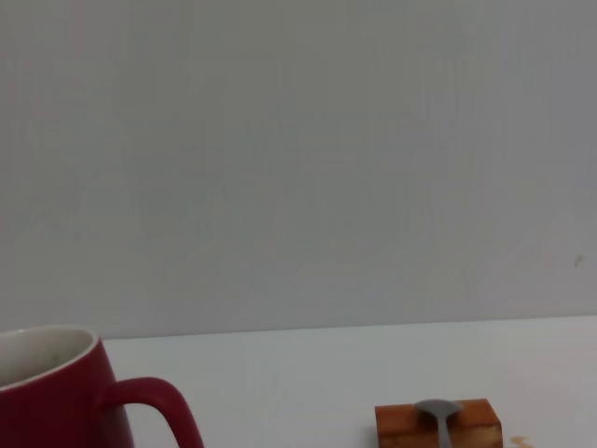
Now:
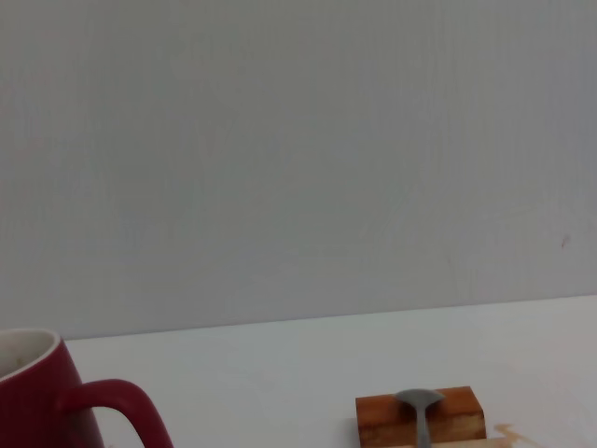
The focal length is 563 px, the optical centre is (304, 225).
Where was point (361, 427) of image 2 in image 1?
[381, 435]
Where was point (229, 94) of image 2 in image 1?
[255, 106]
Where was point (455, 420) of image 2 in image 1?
[473, 431]
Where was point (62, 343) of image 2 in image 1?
[100, 342]
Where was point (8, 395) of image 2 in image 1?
[52, 389]
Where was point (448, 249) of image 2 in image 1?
[463, 264]
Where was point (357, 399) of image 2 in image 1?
[377, 408]
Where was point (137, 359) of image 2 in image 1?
[155, 362]
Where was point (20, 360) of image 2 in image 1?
[55, 357]
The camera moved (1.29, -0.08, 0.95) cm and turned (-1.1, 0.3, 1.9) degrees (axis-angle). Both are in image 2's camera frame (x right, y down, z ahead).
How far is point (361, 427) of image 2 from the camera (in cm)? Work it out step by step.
Same point in image 1: (381, 435)
Lens distortion: small
Without the rotation = (381, 435) rotated by (1.1, -0.3, -1.9) degrees = (384, 420)
Shift in x = 384 - 361 = 23 px
Pixels from centre = 384 - 304 = 80 px
Depth = (focal length * move right - pixels from centre * move ahead) / shift = (563 * 1.29 - 80 * 0.95) / 23 = (726.27 - 76) / 23 = 650.27 / 23 = 28.3 cm
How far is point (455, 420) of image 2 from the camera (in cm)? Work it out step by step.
Same point in image 1: (473, 431)
Lens distortion: small
Without the rotation = (473, 431) rotated by (1.1, -0.3, -1.9) degrees = (475, 413)
Shift in x = 475 - 455 = 20 px
Pixels from centre = 475 - 304 = 171 px
Depth = (focal length * move right - pixels from centre * move ahead) / shift = (563 * 1.29 - 171 * 0.95) / 20 = (726.27 - 162.45) / 20 = 563.82 / 20 = 28.2 cm
